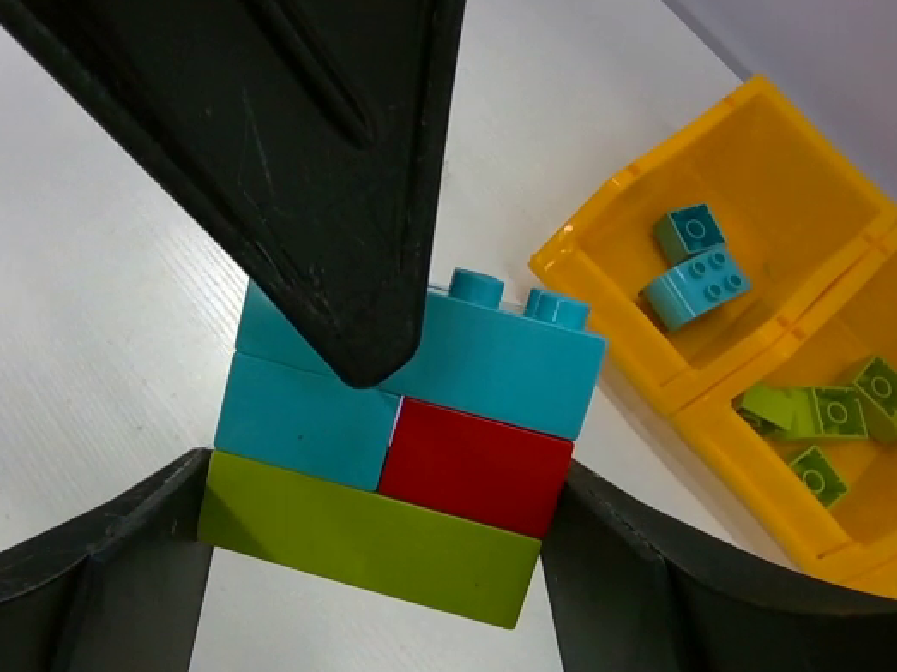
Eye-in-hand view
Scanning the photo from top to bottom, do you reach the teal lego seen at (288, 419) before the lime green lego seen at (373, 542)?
Yes
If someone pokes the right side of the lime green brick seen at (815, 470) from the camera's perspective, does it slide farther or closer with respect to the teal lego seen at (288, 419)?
Closer
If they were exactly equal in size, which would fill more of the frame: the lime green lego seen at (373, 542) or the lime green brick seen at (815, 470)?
The lime green lego
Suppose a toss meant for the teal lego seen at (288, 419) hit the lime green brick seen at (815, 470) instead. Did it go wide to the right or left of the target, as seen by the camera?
Right
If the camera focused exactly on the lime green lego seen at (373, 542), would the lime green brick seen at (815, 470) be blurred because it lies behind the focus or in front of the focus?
Behind the focus
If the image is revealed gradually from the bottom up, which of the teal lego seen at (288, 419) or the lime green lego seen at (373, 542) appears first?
The lime green lego
